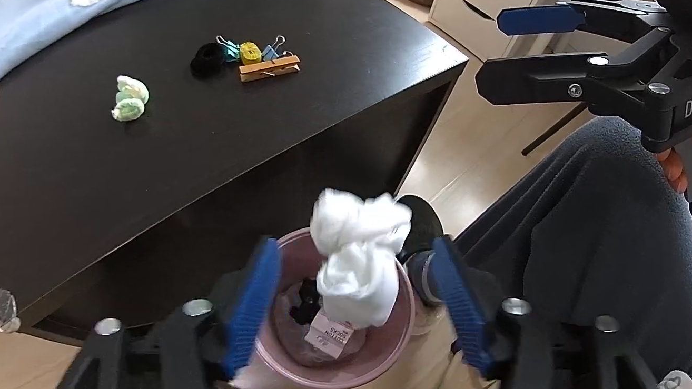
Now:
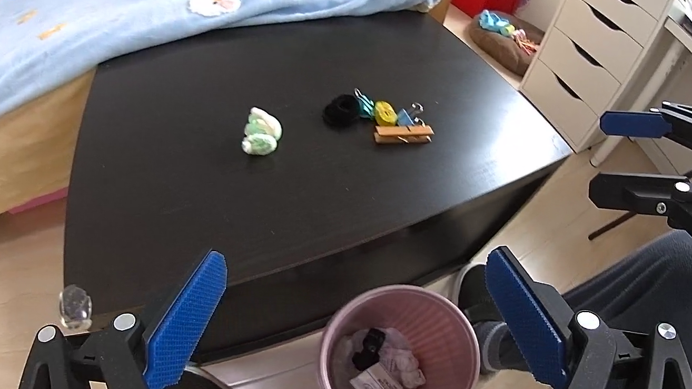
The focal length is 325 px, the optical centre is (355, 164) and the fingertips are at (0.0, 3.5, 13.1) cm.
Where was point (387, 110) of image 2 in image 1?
[251, 49]
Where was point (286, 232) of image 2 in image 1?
[161, 187]
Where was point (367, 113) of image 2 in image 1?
[232, 57]
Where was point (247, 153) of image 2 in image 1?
[120, 121]
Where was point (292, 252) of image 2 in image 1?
[168, 204]
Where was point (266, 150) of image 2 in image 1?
[138, 114]
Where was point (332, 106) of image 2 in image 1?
[196, 58]
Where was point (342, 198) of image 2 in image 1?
[210, 142]
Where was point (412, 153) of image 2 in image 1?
[281, 85]
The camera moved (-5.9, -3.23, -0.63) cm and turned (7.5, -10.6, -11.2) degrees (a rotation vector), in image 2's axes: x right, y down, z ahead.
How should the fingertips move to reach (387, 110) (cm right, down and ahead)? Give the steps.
Match in image 1: (251, 49)
Lens distortion: too large to triangulate
Depth ≈ 34.5 cm
Right of the camera = (x - centre x) · depth / focal length = (387 - 355) · 34.5 / 325 = 3.4 cm
Down from the camera = (y - centre y) · depth / focal length = (110 - 164) · 34.5 / 325 = -5.7 cm
From the fingertips = (right, down, depth) - fingertips = (3.4, -5.7, 34.5) - (0.0, 3.5, 13.1) = (3.4, -9.2, 21.4) cm
Between the fingers? no
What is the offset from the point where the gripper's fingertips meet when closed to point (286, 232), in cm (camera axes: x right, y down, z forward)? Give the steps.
Match in image 1: (161, 187)
Lens distortion: too large to triangulate
Depth ≈ 25.2 cm
Right of the camera ≈ -5.5 cm
Down from the camera ≈ 5.5 cm
From the fingertips = (right, down, depth) - fingertips = (-5.5, 5.5, 25.2) - (0.0, 3.5, 13.1) = (-5.5, 2.0, 12.1) cm
Between the fingers? no
